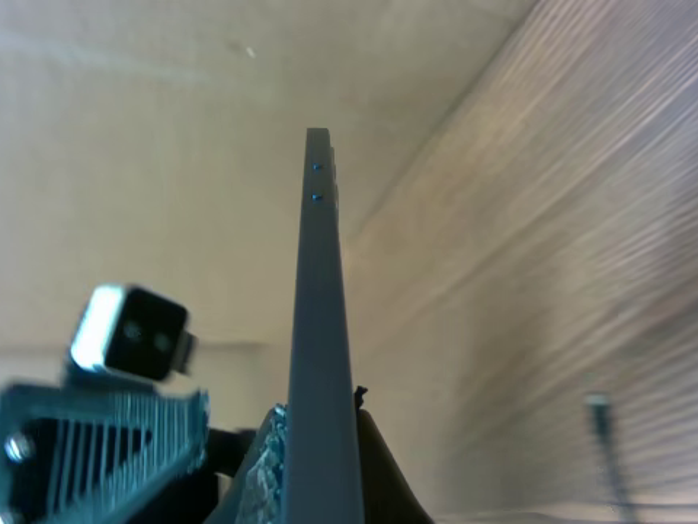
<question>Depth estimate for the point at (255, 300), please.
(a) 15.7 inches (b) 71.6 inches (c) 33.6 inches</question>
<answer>c</answer>
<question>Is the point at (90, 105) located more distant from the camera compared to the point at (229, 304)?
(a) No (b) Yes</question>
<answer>a</answer>
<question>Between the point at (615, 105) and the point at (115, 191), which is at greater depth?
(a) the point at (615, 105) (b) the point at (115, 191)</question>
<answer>b</answer>
